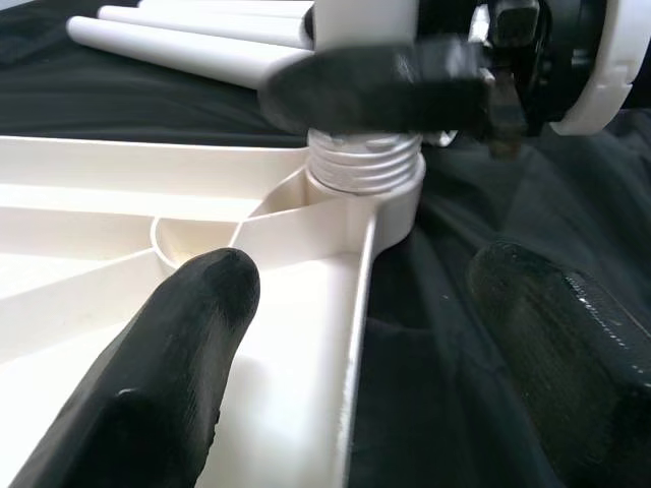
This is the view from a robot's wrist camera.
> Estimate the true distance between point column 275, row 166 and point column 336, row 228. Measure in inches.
around 2.0 in
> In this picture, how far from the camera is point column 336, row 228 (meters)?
around 0.181 m
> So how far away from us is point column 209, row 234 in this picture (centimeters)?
around 18.5 cm
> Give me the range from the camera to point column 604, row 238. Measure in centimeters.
around 18.7 cm
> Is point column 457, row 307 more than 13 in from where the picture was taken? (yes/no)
no
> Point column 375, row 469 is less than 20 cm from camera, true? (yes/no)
yes
